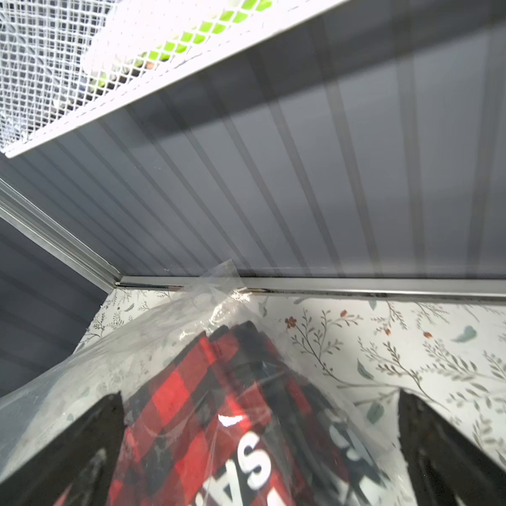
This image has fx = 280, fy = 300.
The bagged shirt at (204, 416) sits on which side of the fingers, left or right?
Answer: left
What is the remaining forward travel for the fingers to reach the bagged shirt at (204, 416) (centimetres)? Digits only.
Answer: 11.4
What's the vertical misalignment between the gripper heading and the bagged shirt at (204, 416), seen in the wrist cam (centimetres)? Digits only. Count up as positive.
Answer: -16.9
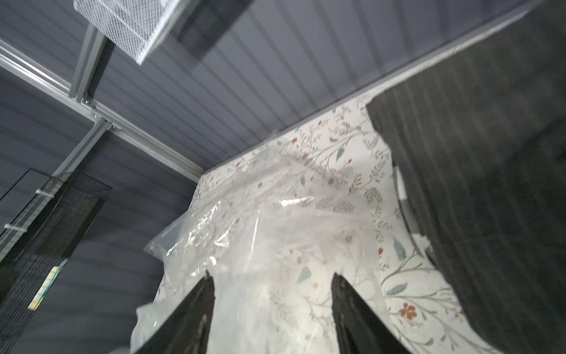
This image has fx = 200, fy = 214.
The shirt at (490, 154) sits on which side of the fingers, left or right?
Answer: right
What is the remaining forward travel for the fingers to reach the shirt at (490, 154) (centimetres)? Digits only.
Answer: 7.8
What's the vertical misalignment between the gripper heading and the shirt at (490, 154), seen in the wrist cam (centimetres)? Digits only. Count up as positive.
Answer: 3.3
